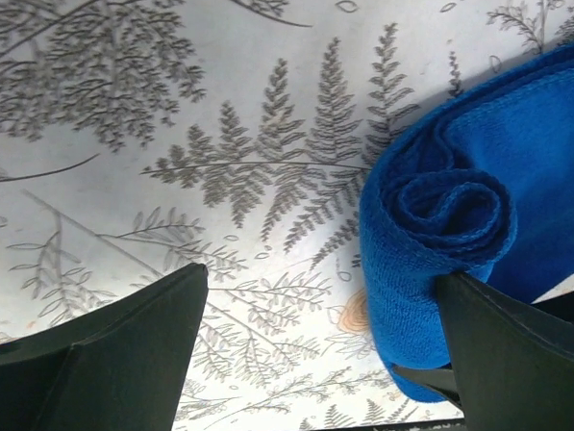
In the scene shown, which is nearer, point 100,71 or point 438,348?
point 100,71

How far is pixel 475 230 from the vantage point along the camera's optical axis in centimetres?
13.1

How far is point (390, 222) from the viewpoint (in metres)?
0.134

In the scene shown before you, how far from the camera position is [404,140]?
0.475ft

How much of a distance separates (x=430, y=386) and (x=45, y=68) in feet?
0.693

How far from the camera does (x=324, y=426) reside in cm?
28.1

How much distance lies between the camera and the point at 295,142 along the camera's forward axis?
0.467ft

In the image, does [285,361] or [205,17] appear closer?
[205,17]

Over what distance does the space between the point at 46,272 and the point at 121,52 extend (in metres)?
0.077

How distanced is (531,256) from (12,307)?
23.5 centimetres

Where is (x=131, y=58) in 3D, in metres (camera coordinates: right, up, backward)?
(-0.040, 0.041, -0.112)

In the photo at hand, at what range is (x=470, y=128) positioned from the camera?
0.150 meters

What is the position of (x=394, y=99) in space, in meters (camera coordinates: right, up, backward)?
(0.039, 0.041, -0.144)

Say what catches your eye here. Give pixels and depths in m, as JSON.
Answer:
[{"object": "single fern frond", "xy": [274, 162], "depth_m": 0.144}]

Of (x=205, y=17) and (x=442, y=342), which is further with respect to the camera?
(x=442, y=342)

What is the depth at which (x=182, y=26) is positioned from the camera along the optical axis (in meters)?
0.111

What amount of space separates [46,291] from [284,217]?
3.32 inches

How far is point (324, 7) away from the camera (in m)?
0.119
